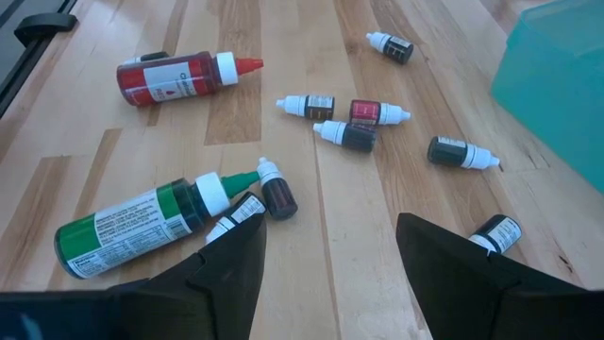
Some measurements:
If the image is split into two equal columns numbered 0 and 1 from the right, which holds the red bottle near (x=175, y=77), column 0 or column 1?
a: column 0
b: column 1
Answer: b
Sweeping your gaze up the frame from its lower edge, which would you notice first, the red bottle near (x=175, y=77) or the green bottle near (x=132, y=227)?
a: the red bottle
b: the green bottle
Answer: b
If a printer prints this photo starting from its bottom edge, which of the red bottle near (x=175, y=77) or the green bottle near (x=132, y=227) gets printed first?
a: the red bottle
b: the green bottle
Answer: b
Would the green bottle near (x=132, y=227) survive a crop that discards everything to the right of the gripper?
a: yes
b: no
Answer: a
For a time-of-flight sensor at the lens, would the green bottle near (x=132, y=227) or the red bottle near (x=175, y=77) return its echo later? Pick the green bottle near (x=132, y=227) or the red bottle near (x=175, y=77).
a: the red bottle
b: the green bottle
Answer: a
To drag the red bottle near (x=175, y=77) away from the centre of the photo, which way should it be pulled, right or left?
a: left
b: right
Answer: a
